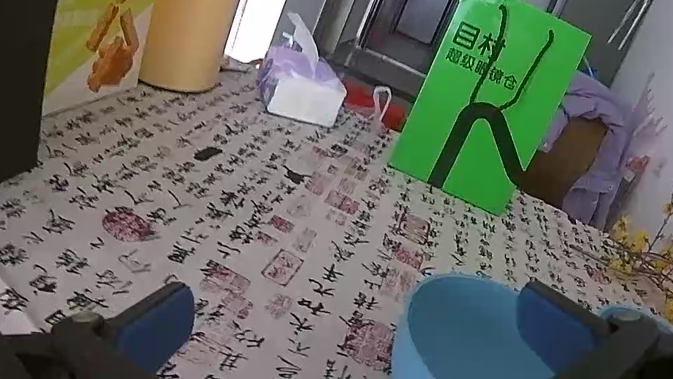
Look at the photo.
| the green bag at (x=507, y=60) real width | 17.8 centimetres. |
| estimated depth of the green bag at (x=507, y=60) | 64.1 centimetres. |
